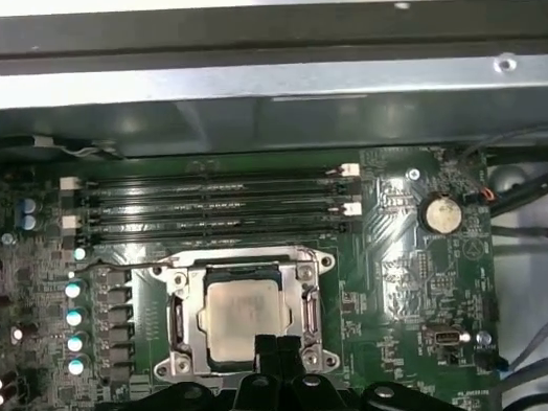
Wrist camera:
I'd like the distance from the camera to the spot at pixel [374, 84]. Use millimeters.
86
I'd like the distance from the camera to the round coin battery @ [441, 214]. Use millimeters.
235
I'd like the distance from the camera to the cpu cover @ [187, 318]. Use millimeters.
222
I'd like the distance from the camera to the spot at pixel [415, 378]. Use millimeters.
240
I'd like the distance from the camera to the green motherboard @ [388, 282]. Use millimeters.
239
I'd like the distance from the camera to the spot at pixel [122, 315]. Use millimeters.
221
